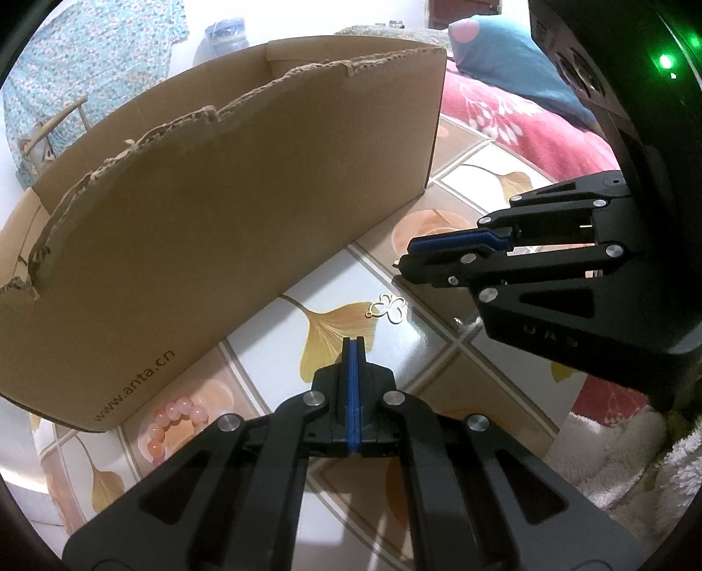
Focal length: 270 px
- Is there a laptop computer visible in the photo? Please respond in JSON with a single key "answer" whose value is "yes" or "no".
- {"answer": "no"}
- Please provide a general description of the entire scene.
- A brown cardboard box stands on a surface with a tile and leaf pattern, with a beaded bracelet and a small gold-coloured ornament lying nearby. Black gripper fingers with blue strips reach in from the bottom, and another black gripper is visible on the right. In the background are a blue pillow, pink bedding and a floral cloth.
- Taking depth into account, what's the distance between the table at pixel <443, 351> and the gold butterfly pendant at pixel <386, 307>?
- 3.8 centimeters
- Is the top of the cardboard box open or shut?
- Open
- Please compute the straight-line distance between the large open cardboard box at pixel <219, 211> and the point at <438, 74>.
- 13.6 centimeters
